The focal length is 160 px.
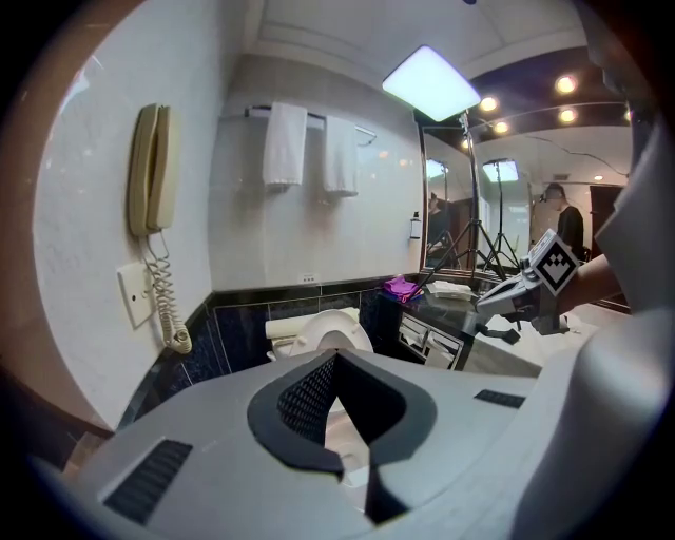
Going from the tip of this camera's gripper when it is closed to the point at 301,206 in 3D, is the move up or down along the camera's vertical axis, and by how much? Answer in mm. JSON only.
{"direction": "up", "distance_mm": 311}

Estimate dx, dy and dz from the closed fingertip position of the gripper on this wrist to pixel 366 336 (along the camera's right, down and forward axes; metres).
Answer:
(0.120, 0.227, 0.498)

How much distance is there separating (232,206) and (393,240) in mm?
811

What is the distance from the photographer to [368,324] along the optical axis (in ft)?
2.95

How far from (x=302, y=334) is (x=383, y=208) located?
0.73 metres

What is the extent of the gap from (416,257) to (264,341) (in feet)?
3.28

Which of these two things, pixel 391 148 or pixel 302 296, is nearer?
pixel 302 296

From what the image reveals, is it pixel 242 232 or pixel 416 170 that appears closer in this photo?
pixel 242 232

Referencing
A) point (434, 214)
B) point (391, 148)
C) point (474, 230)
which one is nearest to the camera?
point (474, 230)

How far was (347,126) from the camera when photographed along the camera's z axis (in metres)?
0.57

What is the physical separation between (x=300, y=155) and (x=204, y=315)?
25.44 inches

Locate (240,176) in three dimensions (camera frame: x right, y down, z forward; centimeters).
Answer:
(-36.2, -35.3, 51.6)

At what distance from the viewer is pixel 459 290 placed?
2.506 feet

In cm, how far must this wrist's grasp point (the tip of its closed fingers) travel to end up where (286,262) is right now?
58.4

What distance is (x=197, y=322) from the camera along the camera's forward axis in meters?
0.36

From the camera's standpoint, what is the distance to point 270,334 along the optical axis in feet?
1.93

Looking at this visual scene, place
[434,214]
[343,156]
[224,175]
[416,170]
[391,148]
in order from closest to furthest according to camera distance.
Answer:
[224,175], [343,156], [391,148], [416,170], [434,214]

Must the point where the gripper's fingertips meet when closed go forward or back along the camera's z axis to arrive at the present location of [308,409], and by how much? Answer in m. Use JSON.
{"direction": "back", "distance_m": 0.039}

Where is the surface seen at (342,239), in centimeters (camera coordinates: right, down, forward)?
(3.5, -13.1, 74.0)

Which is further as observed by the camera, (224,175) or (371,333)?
(371,333)

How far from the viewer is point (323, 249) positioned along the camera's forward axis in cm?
70.8

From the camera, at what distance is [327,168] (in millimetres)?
578

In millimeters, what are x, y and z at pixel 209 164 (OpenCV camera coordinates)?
(-471, -391, 443)

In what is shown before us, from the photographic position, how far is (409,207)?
889 millimetres

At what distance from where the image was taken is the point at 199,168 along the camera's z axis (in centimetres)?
37.6

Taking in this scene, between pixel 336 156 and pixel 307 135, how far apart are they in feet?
0.61

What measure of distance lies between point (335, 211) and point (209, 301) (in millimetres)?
632
